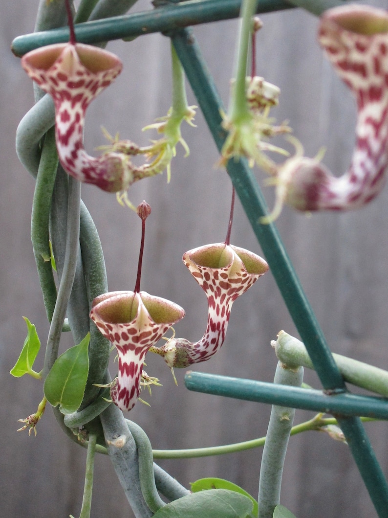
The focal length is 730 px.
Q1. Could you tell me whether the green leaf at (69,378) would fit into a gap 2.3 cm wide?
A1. yes

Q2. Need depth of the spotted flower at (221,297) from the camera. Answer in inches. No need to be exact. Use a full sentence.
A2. The range from the camera to the spotted flower at (221,297) is 8 in.

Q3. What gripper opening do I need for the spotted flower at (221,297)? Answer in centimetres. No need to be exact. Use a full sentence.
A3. To grasp the spotted flower at (221,297), the gripper must open about 2 cm.

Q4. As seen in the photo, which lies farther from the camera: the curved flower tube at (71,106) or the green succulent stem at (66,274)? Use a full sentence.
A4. As for the curved flower tube at (71,106) and the green succulent stem at (66,274), the farther away is the green succulent stem.

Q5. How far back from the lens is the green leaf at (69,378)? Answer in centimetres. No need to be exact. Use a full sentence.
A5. The distance from the camera to the green leaf at (69,378) is 20 cm.

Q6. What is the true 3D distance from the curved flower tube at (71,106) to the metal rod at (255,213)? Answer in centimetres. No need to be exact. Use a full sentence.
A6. The distance from the curved flower tube at (71,106) to the metal rod at (255,213) is 4 cm.

